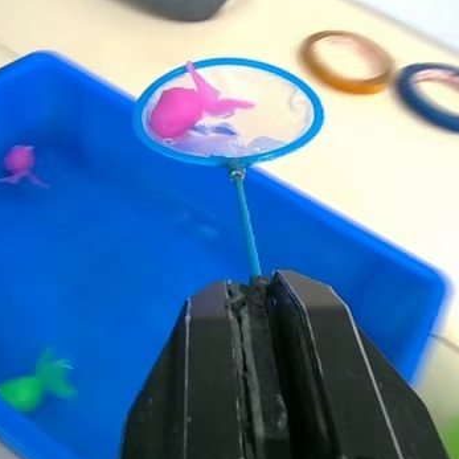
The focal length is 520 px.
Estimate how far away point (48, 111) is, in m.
0.334
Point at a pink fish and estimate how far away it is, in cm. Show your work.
Pixel: (19, 160)
Endpoints: (21, 179), (25, 146)
Apparent span = sqrt((25 - 21)^2 + (179 - 146)^2) = 33 px
Real span: about 2.1 cm
Distance from the camera = focal length * real span / apparent span = 520 * 2.1 / 33 = 33.1 cm
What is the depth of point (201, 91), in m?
0.221
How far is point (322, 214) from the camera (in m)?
0.277
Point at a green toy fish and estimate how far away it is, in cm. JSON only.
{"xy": [21, 392], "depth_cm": 23.9}
